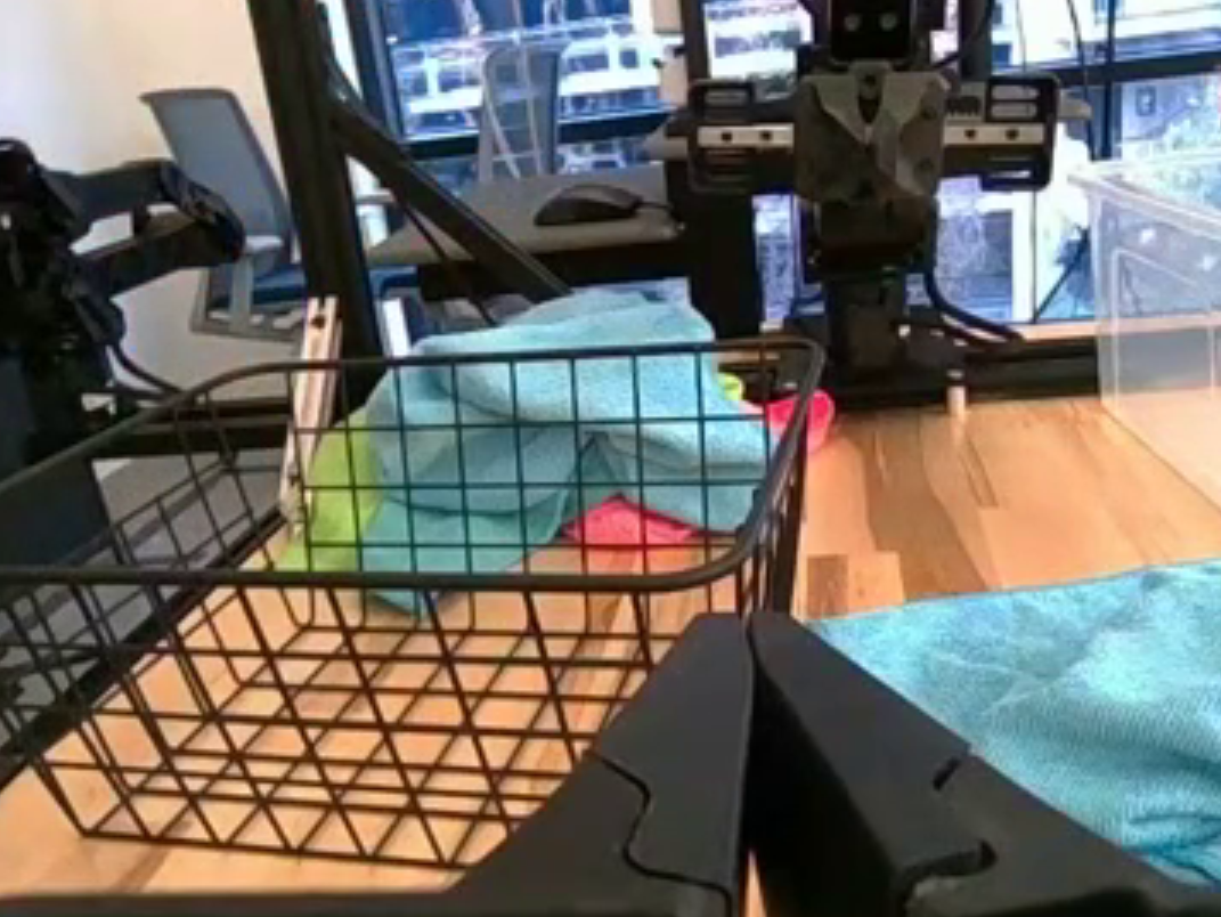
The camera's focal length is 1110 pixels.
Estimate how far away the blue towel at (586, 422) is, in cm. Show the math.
Actual size ≈ 19.3 cm
Opposite edges: (377, 460), (728, 398)
Apparent size = √((728 - 377)² + (460 - 398)²) = 356 px
Distance from the camera = focal length × actual size / apparent size = 1110 × 19.3 / 356 = 60.2 cm
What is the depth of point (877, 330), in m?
0.740
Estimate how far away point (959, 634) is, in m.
0.415
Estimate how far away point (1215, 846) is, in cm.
32.3
